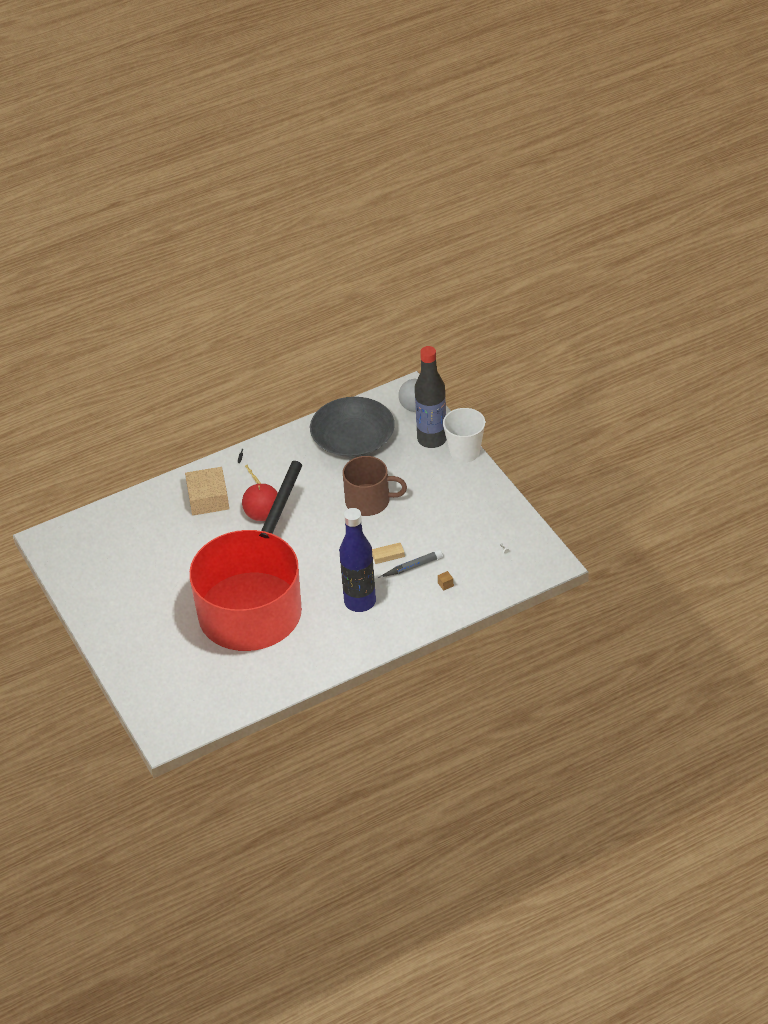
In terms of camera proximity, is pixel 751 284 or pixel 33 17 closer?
pixel 751 284

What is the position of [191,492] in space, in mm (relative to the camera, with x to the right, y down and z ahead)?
(-373, -38, 4098)

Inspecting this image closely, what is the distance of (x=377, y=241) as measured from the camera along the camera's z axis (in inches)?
230.97

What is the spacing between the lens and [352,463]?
409.3 cm

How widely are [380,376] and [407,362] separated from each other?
0.087 m

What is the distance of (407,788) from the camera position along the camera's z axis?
14.953 ft

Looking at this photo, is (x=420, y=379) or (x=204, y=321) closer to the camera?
(x=420, y=379)

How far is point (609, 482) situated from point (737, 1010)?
147.4 cm

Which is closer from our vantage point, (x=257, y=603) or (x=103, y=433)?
(x=257, y=603)

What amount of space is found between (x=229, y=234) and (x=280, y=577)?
7.064 feet

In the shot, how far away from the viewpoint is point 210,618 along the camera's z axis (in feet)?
12.570

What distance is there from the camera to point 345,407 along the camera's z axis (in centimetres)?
427.5

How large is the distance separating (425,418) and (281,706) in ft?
2.318

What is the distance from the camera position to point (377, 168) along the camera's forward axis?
6.099 m

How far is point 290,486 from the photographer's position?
13.031 ft

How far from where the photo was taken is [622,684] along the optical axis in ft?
15.512

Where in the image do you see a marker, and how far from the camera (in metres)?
(414,563), 3.978 metres

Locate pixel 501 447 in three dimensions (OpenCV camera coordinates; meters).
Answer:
(0.293, -0.161, 5.274)

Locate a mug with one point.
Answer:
[368,485]
